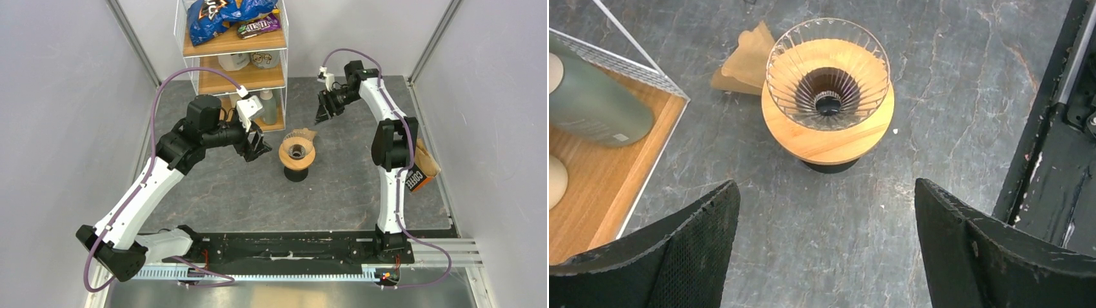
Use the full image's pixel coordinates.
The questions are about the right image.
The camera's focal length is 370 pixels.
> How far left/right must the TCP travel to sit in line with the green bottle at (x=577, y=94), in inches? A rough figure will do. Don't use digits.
Left by nine inches.
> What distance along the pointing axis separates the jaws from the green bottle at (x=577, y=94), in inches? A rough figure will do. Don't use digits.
Seven inches.
